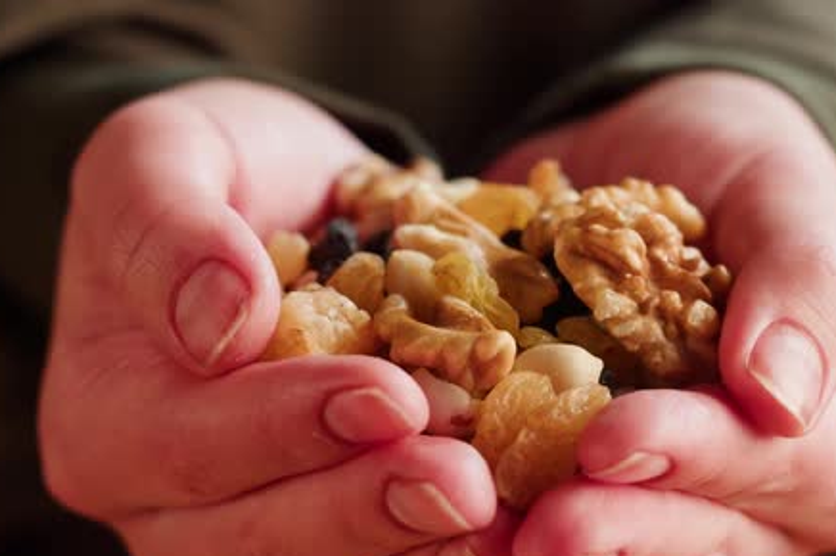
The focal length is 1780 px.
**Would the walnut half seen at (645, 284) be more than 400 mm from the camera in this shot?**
No

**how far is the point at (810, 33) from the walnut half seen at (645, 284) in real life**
148 mm

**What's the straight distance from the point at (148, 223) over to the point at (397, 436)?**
63 mm

